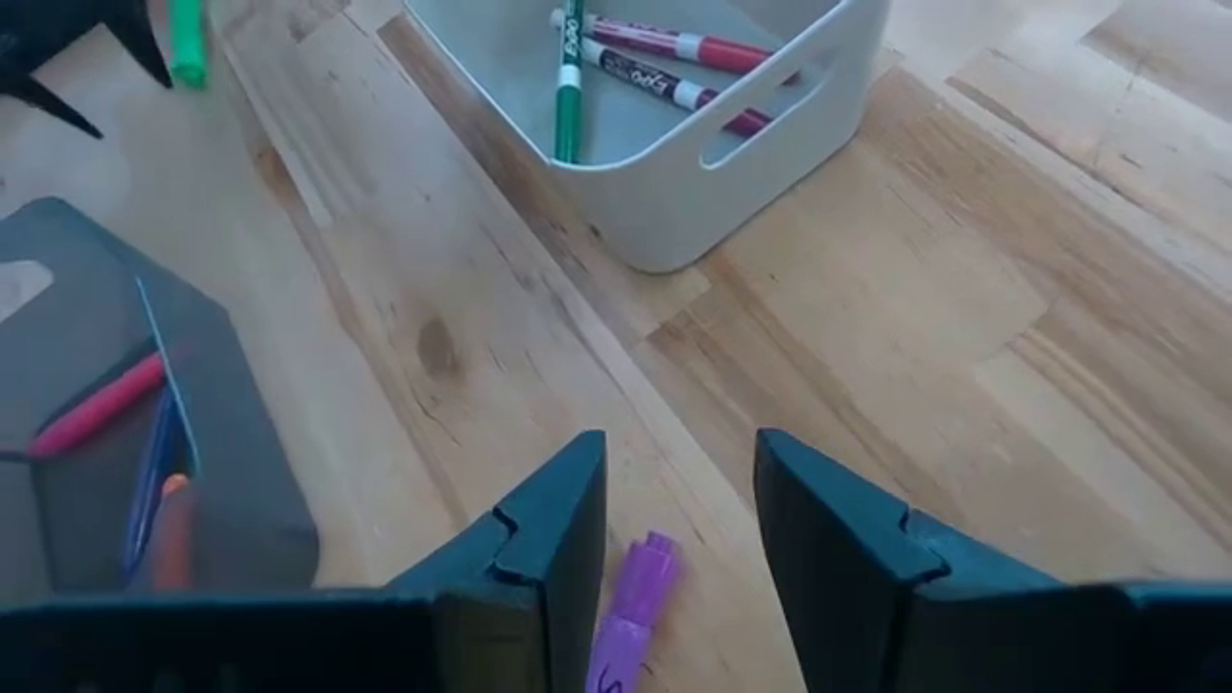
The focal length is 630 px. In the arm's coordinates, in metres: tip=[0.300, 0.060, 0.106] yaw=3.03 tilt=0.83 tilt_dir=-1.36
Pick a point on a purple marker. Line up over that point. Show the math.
Purple marker: at (651, 561)
Where the gripper would land: (773, 535)
Gap right in the image: about -0.039 m
Gap up in the image: about -0.008 m
Image right, in the arm's axes = (cos(yaw), sin(yaw)) = (cos(3.03), sin(3.03)) = (-0.994, 0.111)
Image up, in the arm's axes = (-sin(yaw), cos(yaw)) = (-0.111, -0.994)
Move = gap right * image right + gap up * image up = -0.039 * (-0.994, 0.111) + (-0.008) * (-0.111, -0.994) = (0.040, 0.004) m
New position = tip + move = (0.300, 0.060) + (0.040, 0.004) = (0.340, 0.064) m
Length of the move = sqrt(0.040^2 + 0.004^2) = 0.040 m
Lined up before the move (within 0.02 m)? 0.040 >= 0.02, so no
